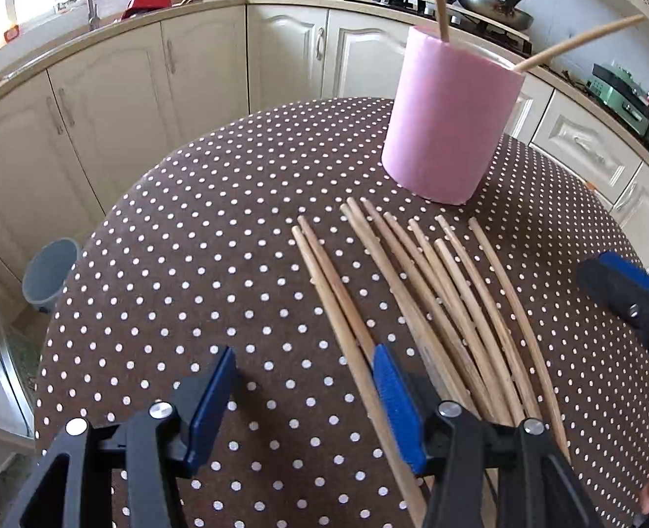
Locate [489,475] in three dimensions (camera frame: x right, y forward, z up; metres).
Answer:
(0.076, 0.096, -0.093)

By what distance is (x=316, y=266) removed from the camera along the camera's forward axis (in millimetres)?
156

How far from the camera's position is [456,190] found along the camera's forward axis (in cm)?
19.6

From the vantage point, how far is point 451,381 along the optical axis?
0.12m

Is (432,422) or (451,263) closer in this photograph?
(432,422)

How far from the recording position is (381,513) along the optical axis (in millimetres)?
89

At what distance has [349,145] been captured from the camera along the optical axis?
236mm

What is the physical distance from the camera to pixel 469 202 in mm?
210

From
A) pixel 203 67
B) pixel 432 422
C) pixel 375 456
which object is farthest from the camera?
pixel 203 67

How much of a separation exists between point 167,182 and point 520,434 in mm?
234

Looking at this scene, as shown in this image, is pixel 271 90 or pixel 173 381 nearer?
pixel 173 381

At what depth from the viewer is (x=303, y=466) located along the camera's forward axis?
99 mm

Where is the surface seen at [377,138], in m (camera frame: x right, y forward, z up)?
(0.047, 0.249, 0.111)

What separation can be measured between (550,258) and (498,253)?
5.9 centimetres

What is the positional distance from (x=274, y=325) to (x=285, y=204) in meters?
0.08

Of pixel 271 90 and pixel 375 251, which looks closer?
pixel 375 251

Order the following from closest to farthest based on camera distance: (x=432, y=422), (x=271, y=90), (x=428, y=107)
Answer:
(x=432, y=422)
(x=428, y=107)
(x=271, y=90)

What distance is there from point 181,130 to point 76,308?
1.19 meters

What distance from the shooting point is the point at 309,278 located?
0.15 metres

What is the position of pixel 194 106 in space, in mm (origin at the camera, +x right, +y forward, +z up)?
(-525, 1053, 660)

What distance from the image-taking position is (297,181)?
0.20 metres

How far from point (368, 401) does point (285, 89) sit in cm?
136.1

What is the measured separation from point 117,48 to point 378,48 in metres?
0.87
